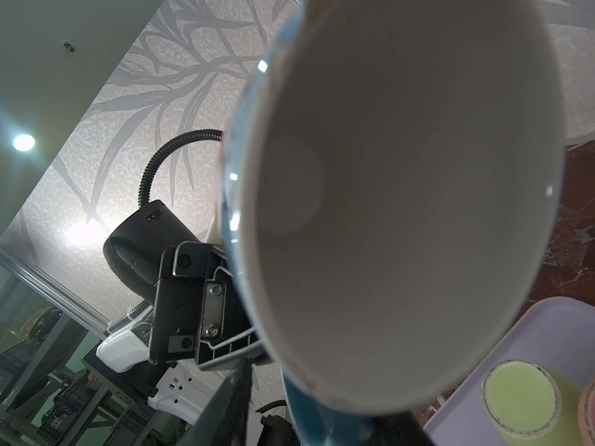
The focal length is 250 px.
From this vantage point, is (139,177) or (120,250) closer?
(120,250)

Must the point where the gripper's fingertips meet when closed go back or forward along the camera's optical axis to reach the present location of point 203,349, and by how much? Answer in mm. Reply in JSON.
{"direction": "forward", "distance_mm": 48}

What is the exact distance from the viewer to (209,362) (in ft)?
0.449

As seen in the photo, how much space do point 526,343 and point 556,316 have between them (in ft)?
0.157

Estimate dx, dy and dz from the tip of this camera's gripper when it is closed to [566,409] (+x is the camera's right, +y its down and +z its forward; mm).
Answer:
(193, 75, 83)

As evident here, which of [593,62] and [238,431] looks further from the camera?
[593,62]

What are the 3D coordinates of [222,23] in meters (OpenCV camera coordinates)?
(-0.203, -0.512, 0.694)

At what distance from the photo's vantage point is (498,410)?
20.9 centimetres

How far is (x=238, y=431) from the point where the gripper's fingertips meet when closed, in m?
0.027

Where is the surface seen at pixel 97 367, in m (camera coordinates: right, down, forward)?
(-0.294, 0.199, 0.373)

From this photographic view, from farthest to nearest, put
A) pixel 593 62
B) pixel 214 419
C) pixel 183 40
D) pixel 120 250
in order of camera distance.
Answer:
pixel 183 40
pixel 593 62
pixel 120 250
pixel 214 419

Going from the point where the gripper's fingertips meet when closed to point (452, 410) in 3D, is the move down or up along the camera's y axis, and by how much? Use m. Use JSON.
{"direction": "down", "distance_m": 0.190}

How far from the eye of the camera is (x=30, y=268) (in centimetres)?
72.0

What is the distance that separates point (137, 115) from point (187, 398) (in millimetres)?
672

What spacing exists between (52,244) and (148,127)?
416 millimetres

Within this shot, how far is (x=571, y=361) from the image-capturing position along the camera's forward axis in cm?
26.9

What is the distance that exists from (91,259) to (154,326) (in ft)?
2.536

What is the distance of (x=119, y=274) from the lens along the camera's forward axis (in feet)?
0.728

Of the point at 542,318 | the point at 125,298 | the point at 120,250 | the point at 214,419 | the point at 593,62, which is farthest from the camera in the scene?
the point at 125,298

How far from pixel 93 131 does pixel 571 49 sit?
1.034m

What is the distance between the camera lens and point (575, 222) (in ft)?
1.188

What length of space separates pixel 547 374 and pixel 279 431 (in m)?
0.402

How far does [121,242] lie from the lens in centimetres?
20.1

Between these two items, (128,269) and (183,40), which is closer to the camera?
(128,269)

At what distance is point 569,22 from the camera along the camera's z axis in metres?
0.363

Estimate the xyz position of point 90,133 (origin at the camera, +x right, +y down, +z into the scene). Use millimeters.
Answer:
(-569, -232, 701)

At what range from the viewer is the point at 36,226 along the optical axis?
717 mm
